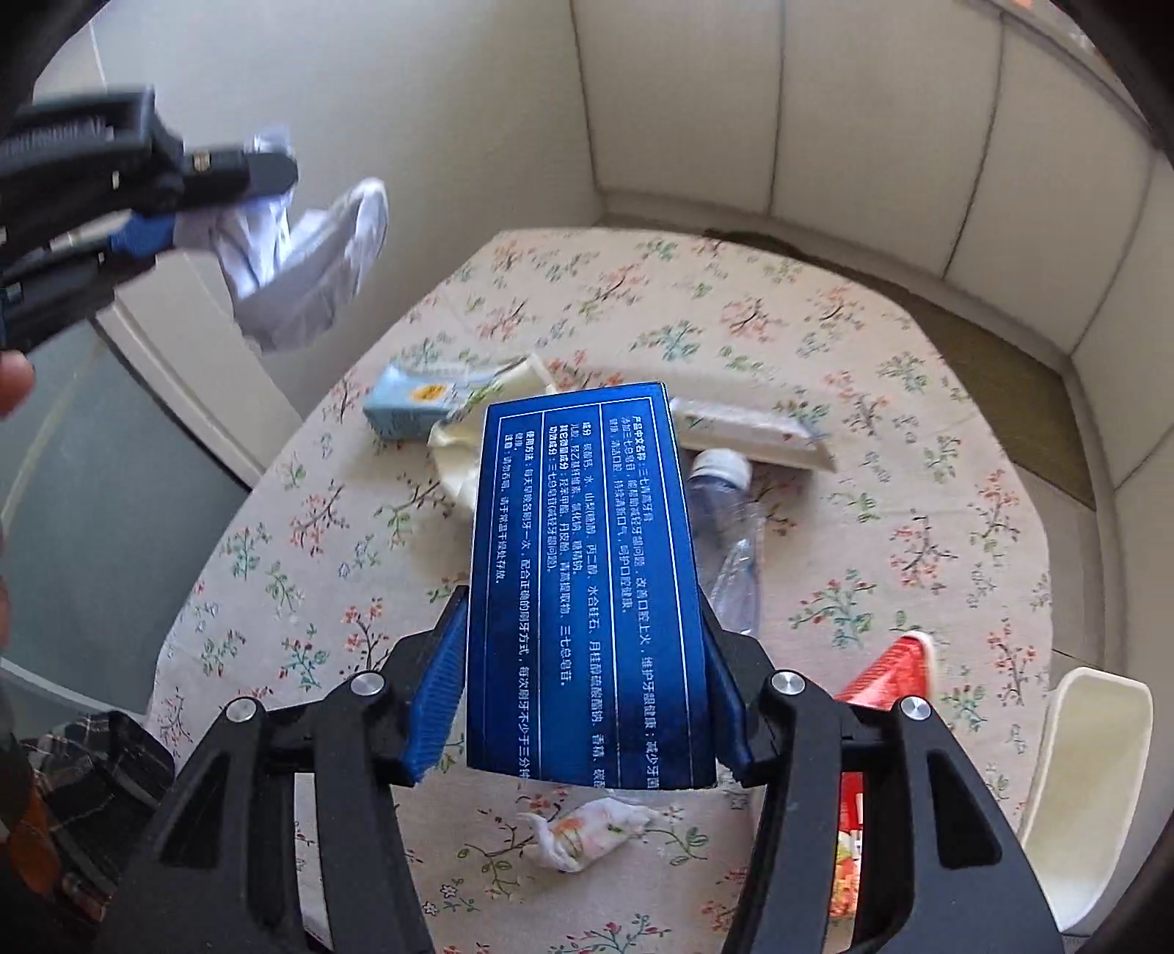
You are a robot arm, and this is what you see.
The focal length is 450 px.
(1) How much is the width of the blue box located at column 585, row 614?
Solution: 5.3 centimetres
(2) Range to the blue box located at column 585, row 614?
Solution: 9.6 centimetres
